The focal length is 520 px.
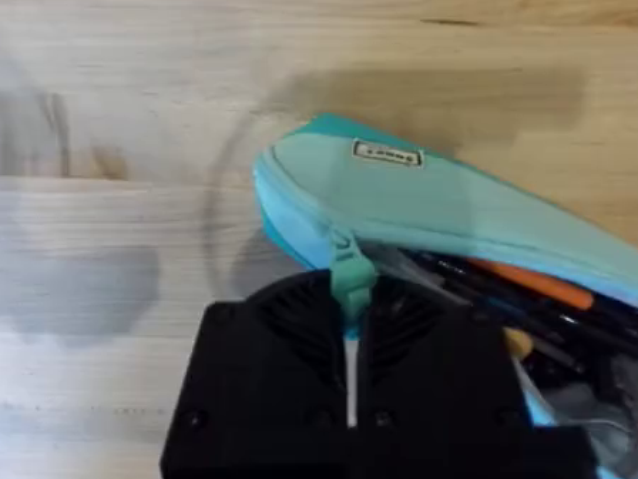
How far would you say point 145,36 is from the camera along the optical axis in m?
0.283

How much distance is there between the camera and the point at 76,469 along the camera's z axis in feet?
1.076

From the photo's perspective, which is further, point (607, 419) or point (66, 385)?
point (66, 385)

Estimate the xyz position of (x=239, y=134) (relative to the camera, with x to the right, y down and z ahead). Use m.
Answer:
(-0.043, -0.058, 0.289)

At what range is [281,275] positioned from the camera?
30.1cm

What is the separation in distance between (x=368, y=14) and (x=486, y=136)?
0.091 m

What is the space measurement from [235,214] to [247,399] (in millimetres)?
191

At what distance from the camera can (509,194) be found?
218 mm

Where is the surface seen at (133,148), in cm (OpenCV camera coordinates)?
(-10.2, -5.0, 29.3)

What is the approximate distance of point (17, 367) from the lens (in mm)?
318

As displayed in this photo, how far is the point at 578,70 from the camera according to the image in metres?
0.274

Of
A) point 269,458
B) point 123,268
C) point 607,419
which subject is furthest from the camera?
point 123,268

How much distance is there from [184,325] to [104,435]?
0.086 meters

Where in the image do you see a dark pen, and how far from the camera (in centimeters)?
(554, 318), 25.4 centimeters

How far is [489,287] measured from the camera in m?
0.245

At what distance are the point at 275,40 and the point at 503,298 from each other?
7.04 inches

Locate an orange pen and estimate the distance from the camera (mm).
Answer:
(533,284), 244 mm

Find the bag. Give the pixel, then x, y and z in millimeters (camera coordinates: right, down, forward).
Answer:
(456, 214), at (55, -10, 207)

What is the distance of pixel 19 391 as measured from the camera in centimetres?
32.1

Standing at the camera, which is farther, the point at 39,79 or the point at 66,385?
the point at 66,385
